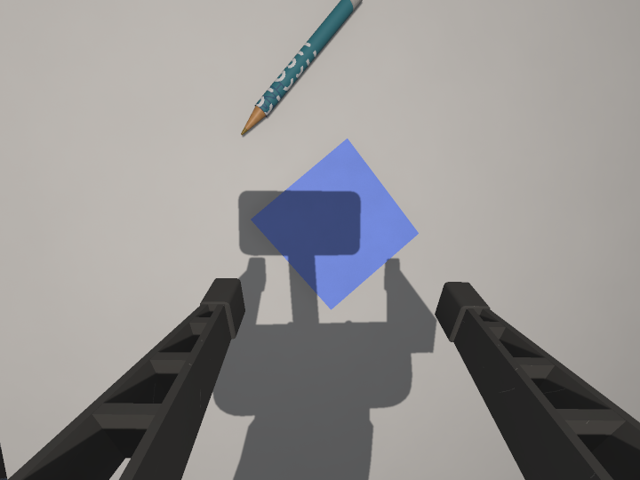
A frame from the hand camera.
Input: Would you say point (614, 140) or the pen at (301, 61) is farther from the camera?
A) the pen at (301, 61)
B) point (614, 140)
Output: B
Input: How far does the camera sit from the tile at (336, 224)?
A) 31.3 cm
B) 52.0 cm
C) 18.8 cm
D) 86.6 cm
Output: C
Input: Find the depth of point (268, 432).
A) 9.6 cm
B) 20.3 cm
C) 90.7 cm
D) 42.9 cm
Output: B
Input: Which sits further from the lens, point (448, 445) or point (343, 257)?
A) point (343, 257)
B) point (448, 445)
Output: B
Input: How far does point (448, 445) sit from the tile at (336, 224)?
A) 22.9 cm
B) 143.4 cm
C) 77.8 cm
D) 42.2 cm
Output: A
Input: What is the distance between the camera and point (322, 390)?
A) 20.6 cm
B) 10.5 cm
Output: A
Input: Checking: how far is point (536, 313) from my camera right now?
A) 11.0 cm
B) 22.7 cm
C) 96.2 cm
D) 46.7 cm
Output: B
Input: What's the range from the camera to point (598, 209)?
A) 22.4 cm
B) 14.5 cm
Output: A
